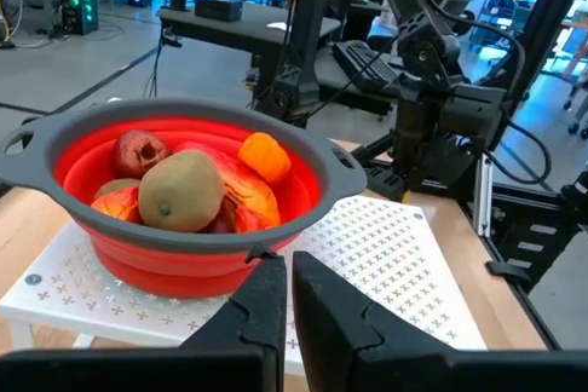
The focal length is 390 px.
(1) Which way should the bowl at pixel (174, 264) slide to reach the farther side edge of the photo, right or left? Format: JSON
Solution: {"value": "right"}
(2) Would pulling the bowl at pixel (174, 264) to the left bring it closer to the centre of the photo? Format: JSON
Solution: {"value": "no"}
